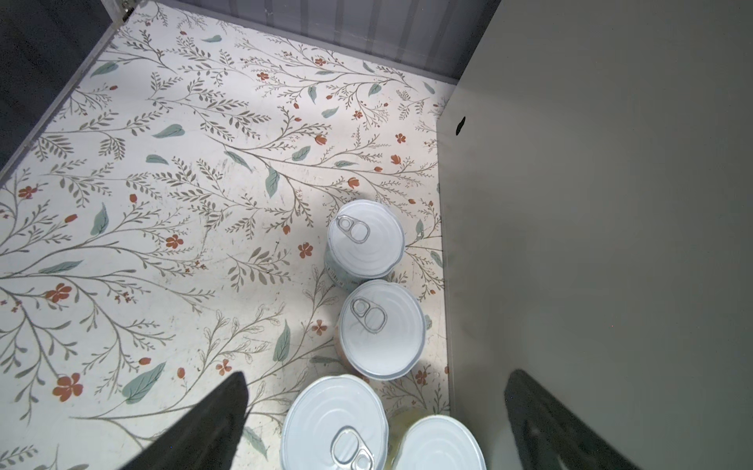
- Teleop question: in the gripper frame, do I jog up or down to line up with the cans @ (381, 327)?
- Down
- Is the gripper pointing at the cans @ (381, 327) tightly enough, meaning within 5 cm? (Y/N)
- N
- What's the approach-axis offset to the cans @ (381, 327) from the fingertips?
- Approx. 103 mm
